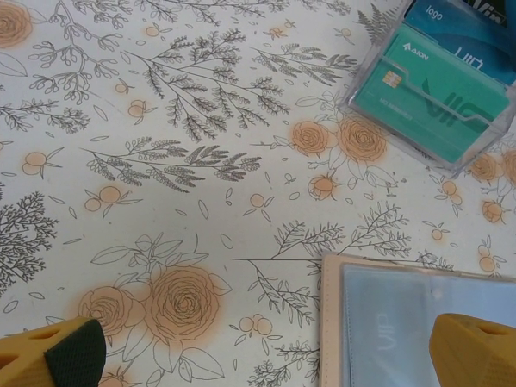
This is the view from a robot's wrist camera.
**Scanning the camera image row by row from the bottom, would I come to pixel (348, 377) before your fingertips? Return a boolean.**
True.

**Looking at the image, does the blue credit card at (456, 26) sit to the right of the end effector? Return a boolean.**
True

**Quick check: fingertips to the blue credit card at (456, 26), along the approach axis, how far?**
19.6 cm along the approach axis.

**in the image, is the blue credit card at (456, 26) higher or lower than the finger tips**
In the image, the blue credit card at (456, 26) appears higher than the finger tips.

